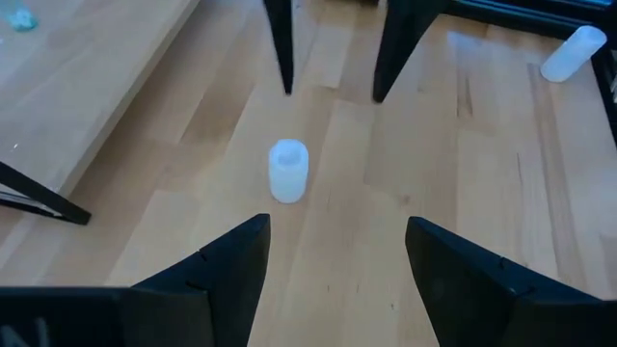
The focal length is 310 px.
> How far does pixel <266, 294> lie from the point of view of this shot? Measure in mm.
About 252 mm
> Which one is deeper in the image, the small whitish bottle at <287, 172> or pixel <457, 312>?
The small whitish bottle at <287, 172>
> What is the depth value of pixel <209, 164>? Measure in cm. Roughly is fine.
About 30 cm
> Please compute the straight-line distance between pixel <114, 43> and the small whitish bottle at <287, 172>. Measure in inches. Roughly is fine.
About 9 in
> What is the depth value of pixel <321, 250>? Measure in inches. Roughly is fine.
About 11 in
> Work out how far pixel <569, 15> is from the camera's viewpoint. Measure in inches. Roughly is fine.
About 17 in
